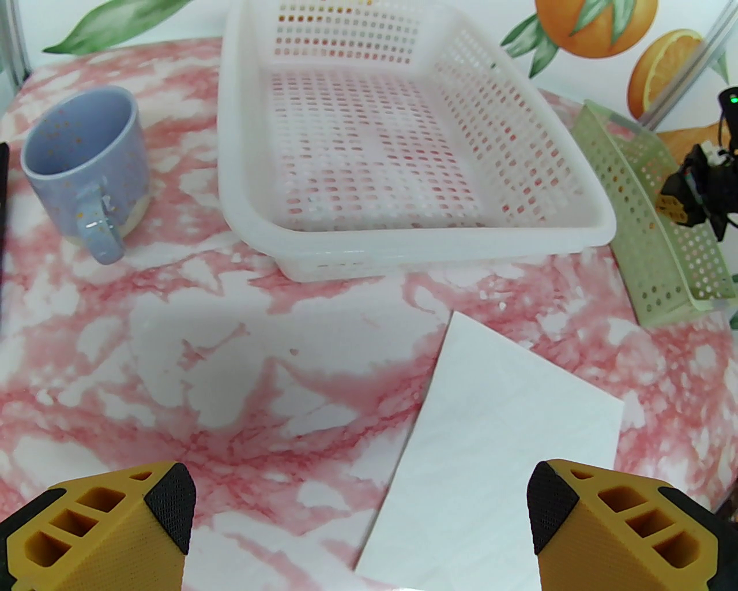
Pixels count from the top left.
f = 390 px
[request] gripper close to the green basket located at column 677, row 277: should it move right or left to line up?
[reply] right
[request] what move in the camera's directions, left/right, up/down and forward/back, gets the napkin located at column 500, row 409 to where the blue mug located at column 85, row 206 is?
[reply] left: 25.6 centimetres; up: 13.2 centimetres; back: 9.2 centimetres
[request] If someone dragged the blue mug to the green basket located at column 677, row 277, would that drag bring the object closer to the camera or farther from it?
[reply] farther
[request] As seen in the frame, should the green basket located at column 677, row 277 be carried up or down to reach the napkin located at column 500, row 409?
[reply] down
